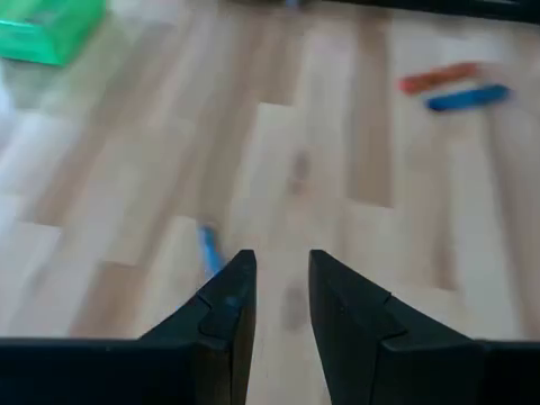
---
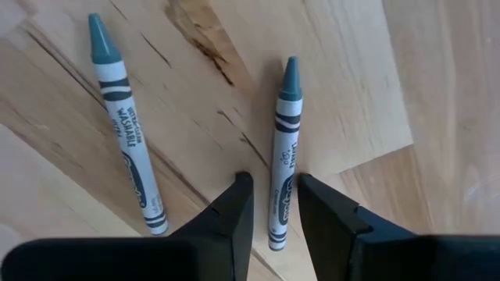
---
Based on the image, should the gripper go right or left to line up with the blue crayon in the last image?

left

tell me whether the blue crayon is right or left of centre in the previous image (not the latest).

right

